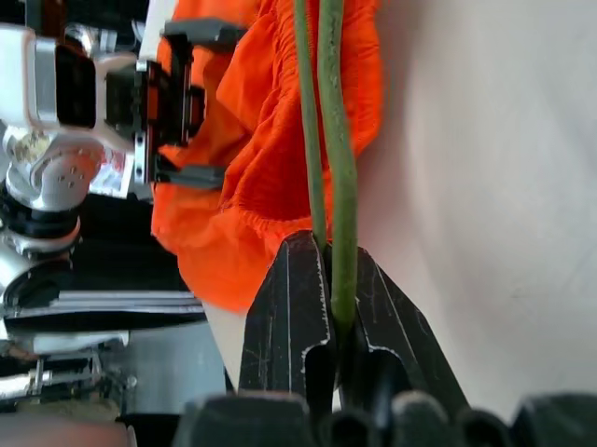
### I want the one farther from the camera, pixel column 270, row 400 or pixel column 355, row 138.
pixel column 355, row 138

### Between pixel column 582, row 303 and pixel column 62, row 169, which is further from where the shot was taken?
pixel column 62, row 169

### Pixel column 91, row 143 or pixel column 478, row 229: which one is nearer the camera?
pixel column 478, row 229

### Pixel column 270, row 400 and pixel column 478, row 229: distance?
approximately 10.0 cm

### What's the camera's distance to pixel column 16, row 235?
approximately 32.6 cm

